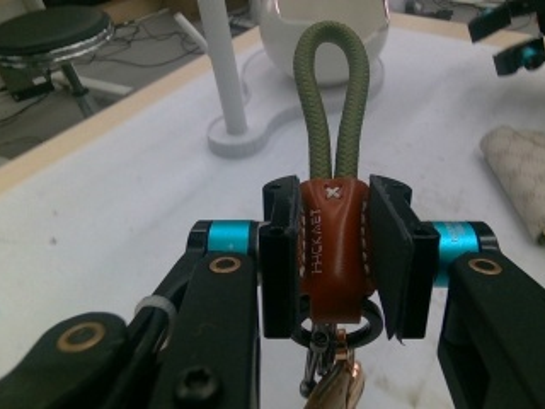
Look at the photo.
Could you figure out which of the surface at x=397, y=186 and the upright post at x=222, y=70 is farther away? The upright post at x=222, y=70
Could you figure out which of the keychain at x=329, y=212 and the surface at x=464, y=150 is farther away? The surface at x=464, y=150
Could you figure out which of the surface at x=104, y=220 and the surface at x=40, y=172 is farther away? The surface at x=40, y=172
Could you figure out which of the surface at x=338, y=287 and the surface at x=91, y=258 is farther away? The surface at x=91, y=258
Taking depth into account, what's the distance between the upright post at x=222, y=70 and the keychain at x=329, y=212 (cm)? 24.3 cm
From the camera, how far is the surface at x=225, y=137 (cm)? 34.8 cm
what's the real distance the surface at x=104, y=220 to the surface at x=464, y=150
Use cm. 31.4 cm
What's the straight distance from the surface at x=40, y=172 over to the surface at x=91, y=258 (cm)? 13.4 cm
